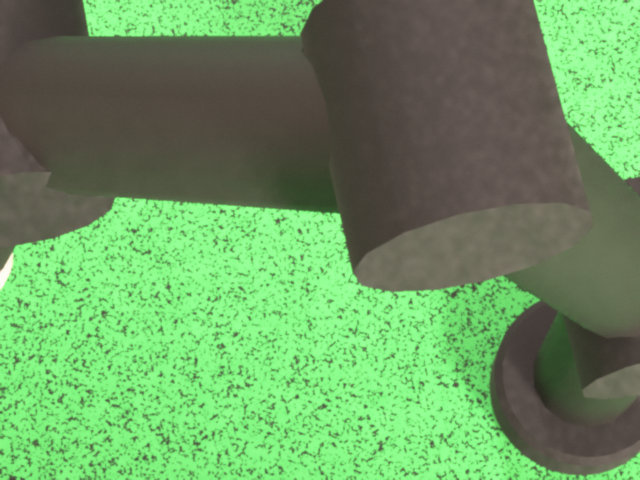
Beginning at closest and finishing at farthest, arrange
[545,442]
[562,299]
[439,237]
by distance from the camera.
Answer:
[439,237]
[562,299]
[545,442]

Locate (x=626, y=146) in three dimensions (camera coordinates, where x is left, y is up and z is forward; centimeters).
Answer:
(-17.7, 5.4, 97.1)

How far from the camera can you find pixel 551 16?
0.997 metres

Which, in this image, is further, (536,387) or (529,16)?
(536,387)

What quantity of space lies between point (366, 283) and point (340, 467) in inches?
16.45

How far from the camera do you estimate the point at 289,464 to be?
35.90 inches

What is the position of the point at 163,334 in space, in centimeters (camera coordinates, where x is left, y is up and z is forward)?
(8.7, -5.2, 93.5)

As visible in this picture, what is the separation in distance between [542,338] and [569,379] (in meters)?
0.081

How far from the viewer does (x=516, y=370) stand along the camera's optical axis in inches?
35.15

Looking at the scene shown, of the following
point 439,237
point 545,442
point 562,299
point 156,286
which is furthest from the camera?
point 156,286

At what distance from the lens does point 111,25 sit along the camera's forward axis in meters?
0.994

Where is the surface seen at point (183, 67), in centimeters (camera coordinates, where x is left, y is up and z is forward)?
(4.4, 5.5, 54.0)

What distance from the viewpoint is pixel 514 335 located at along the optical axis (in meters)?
0.899

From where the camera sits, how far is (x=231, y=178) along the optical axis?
0.532 m

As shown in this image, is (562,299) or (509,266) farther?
(562,299)

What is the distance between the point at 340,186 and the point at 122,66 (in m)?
0.101

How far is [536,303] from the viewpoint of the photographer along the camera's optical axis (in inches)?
35.75

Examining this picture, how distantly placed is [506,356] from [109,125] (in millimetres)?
394

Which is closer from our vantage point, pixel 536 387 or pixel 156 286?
pixel 536 387

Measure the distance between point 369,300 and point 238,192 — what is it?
410 mm

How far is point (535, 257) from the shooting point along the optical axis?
0.518 metres

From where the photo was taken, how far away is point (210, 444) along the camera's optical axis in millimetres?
915

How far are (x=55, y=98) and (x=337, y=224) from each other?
0.402 metres
